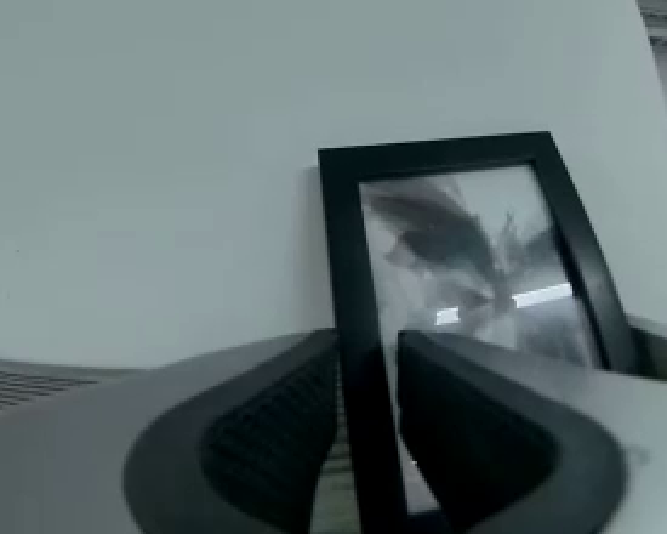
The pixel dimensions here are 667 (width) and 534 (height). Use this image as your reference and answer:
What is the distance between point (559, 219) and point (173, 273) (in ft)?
0.56

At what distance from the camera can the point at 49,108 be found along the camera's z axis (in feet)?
0.48

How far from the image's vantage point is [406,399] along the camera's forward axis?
4.82 inches

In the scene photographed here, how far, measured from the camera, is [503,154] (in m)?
0.15

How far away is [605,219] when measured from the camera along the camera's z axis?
0.17 meters

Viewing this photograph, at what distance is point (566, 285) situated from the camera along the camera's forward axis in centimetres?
14.4

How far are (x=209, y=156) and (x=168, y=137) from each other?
2.2cm

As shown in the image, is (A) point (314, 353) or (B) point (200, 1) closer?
(A) point (314, 353)

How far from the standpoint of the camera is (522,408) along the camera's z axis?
0.237 feet

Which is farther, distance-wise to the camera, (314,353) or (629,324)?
(629,324)

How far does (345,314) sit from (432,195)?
58 mm

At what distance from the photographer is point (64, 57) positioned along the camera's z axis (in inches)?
5.60

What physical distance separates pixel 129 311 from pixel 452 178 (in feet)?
0.51

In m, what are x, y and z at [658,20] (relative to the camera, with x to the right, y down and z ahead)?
(3.144, -2.120, 2.173)

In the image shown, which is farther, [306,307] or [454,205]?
[306,307]

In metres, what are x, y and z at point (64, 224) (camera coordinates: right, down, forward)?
(-0.127, -0.013, 0.155)

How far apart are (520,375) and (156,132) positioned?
0.17 m

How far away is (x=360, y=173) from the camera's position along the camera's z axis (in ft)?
0.46

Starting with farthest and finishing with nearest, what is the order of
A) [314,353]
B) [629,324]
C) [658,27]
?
[658,27] > [629,324] > [314,353]

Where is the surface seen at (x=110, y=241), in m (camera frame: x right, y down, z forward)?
(-0.101, -0.007, 0.158)

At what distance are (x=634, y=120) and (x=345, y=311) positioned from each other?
0.20 metres

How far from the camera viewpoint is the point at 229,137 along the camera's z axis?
0.15 m

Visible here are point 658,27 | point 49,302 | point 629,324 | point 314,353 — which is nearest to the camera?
point 314,353
